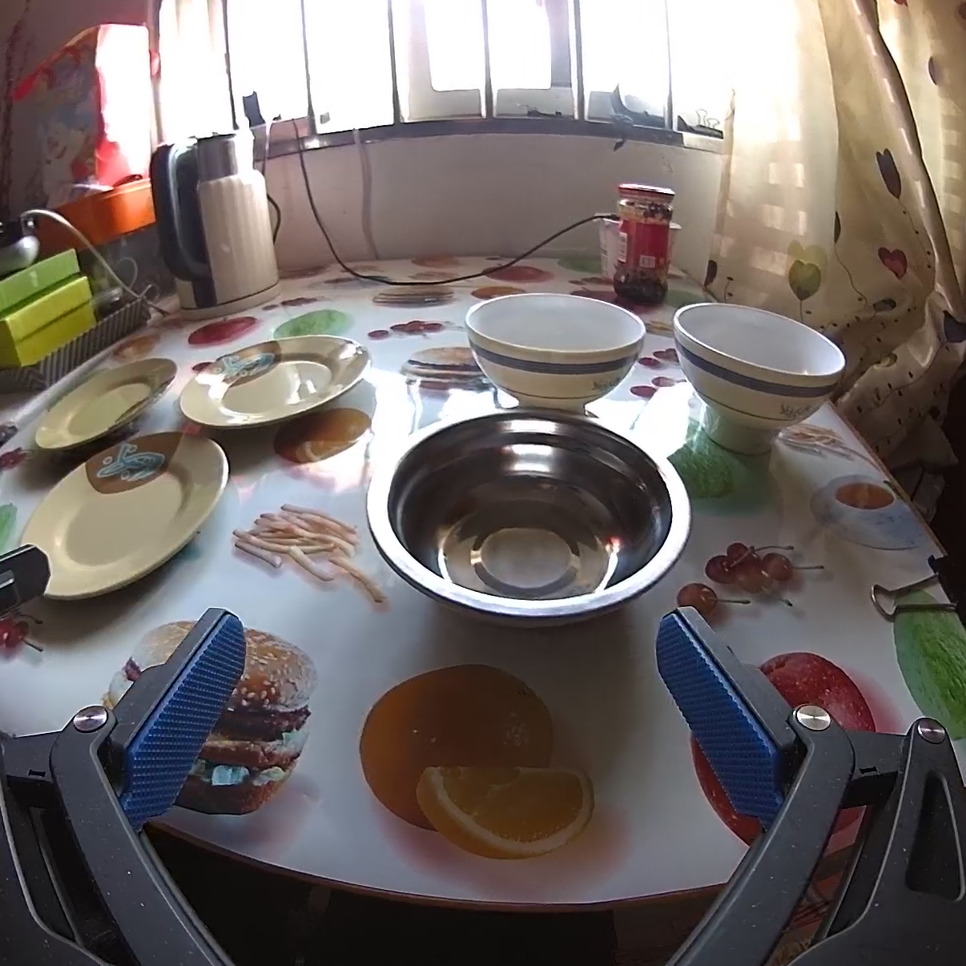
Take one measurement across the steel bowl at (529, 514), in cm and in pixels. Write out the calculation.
True size ≈ 12.6 cm
Edge pixels: (368, 503), (689, 525)
Size in pixels = √((689 − 368)² + (525 − 503)²) = 322 px
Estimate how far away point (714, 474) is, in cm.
25.5
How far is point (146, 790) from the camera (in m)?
0.057
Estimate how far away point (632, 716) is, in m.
0.150
